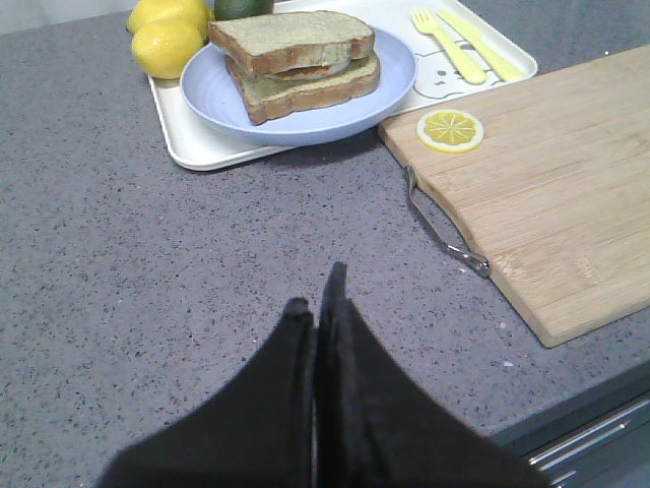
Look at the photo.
(1) camera to point (457, 156) distance pls
Report lengths in meters. Roughly is fine. Format: JSON
Solution: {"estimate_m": 0.41}
(2) Please tell me the depth of point (343, 442) as seen from the camera. Report lengths in meters. Roughly is fine. Format: JSON
Solution: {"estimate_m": 0.07}
(3) Nearer to camera: point (341, 317), or point (33, 391)? Format: JSON
Solution: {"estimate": "point (341, 317)"}
(4) Is the gap between the camera and point (417, 167) smaller than 0.3 metres? Format: JSON
Solution: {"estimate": false}
(5) Guess how far point (569, 301) is from the lens. Report lengths in meters. Roughly is fine. Format: JSON
Solution: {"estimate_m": 0.31}
